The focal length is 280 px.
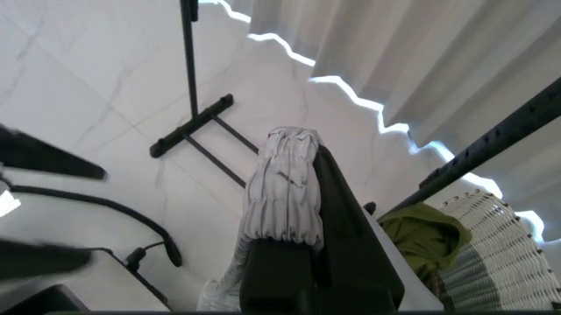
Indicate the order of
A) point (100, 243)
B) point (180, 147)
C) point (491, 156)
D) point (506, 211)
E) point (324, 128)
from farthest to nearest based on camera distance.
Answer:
point (324, 128) → point (180, 147) → point (100, 243) → point (506, 211) → point (491, 156)

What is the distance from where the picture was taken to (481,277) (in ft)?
2.327

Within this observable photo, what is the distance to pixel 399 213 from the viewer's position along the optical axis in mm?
528

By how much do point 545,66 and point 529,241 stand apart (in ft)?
1.912

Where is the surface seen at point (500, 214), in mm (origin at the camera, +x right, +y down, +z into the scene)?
(520, 137, 655)

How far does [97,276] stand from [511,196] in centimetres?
144.8

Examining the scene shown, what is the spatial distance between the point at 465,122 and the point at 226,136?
94.4 centimetres

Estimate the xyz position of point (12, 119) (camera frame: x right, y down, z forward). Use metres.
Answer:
(-0.943, -0.132, 0.976)

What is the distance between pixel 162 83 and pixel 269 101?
461 millimetres

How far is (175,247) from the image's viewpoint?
84.9cm

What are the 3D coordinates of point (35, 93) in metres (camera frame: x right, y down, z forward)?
(-0.928, -0.242, 1.050)

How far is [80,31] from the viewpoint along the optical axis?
49.05 inches

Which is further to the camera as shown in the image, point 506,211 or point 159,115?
point 159,115

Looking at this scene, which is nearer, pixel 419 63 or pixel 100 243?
pixel 100 243

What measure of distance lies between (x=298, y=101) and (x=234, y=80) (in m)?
0.306

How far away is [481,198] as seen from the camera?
66.5cm

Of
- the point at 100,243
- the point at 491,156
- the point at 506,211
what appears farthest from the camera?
the point at 100,243

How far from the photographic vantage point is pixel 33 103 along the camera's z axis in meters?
1.026

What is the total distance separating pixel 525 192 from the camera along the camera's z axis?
1098 millimetres

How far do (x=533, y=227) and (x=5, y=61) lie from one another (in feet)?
7.378

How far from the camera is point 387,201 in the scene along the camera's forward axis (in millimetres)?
1097

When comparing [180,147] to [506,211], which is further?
[180,147]

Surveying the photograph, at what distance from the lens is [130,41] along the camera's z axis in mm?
1272
